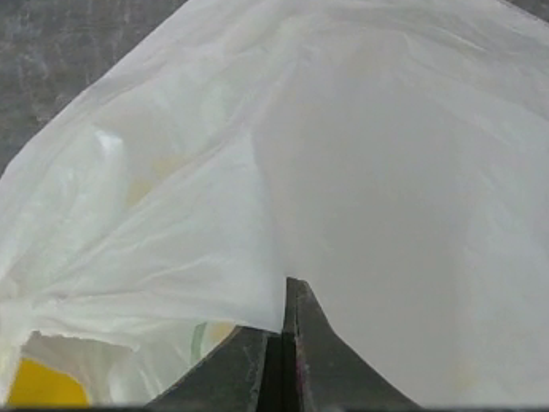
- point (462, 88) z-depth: 14.6 inches
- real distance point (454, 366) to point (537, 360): 1.9 inches
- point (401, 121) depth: 14.4 inches
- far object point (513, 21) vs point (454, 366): point (513, 21)
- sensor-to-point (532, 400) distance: 13.0 inches
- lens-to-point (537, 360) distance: 12.9 inches
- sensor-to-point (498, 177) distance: 13.9 inches
